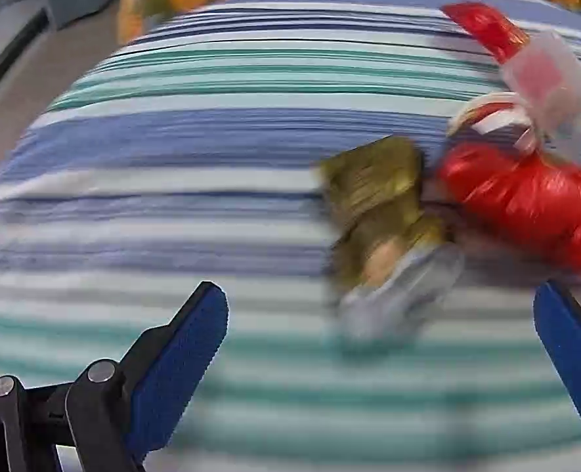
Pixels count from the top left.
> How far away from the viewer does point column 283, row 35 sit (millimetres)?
The camera is 273 mm from point column 283, row 35.
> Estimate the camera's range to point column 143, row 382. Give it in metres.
It's 0.079 m away.
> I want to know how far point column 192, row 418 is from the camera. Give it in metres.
0.143 m from the camera.
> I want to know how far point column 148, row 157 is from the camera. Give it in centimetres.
It's roughly 21.5 cm from the lens.
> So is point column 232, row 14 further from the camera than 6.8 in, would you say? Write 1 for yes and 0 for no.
1
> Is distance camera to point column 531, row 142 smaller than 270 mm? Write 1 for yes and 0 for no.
1
